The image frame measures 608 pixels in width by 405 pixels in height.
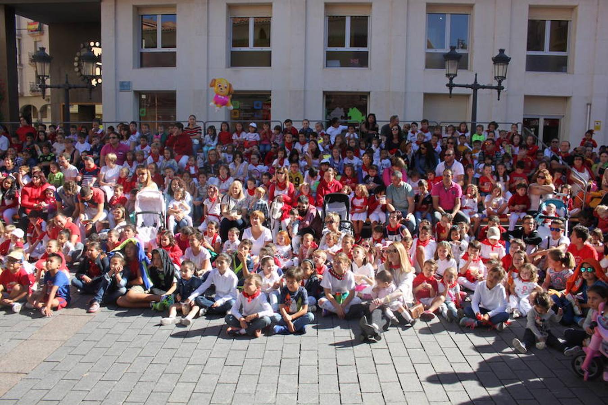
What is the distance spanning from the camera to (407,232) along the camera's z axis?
8781 millimetres

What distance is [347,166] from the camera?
37.2 ft

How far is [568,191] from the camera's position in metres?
10.8

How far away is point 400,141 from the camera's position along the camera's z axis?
1293cm

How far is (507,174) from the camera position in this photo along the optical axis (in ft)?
39.7

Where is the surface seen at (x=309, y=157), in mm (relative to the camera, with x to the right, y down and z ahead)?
(115, -1004, 12273)

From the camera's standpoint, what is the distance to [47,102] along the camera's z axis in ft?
114

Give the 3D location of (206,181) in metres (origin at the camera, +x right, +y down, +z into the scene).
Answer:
(-2.01, -0.43, 11.43)

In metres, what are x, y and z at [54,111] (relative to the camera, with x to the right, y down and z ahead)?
(-9.72, -3.55, 21.56)

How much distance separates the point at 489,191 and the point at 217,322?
22.1 feet

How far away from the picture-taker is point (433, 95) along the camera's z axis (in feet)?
56.2

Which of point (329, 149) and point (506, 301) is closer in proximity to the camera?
point (506, 301)

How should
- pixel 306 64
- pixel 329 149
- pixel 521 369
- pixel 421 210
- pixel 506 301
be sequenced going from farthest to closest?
pixel 306 64 > pixel 329 149 > pixel 421 210 > pixel 506 301 > pixel 521 369

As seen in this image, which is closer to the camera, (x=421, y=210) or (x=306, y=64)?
(x=421, y=210)

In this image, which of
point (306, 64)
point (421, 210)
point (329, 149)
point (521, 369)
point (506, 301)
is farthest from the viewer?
point (306, 64)

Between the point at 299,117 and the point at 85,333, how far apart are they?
37.7 ft

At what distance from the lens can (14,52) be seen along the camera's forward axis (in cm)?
1894

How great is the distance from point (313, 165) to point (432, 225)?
328cm

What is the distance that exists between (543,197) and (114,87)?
13.4 metres

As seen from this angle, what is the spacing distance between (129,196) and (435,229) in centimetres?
587

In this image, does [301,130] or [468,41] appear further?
[468,41]

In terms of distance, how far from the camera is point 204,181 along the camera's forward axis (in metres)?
11.3

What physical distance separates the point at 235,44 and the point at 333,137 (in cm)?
568
